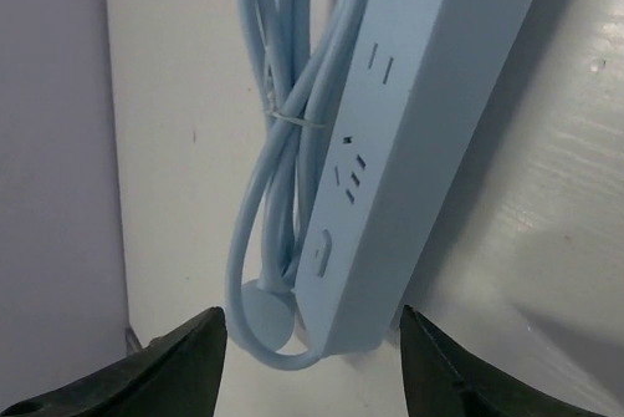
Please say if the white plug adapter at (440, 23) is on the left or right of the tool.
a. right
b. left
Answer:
a. right
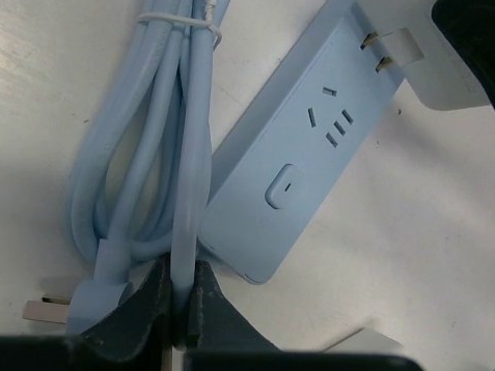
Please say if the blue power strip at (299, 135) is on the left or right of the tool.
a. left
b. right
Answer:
b. right
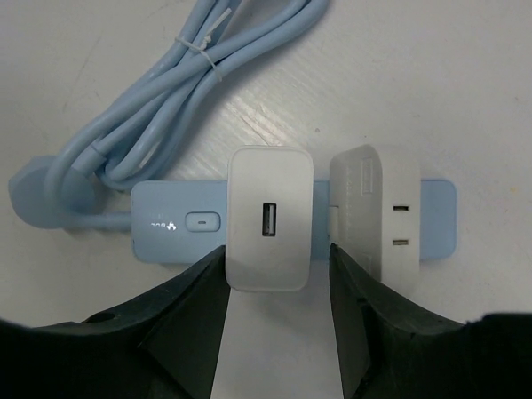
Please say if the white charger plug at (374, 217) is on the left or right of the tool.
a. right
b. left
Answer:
a. right
